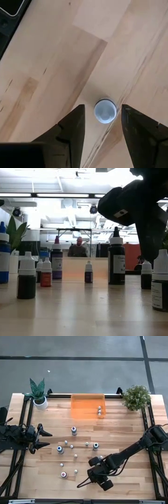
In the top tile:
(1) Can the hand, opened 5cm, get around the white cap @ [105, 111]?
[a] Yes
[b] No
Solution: [a]
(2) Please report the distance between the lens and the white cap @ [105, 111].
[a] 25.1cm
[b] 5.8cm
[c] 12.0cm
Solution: [c]
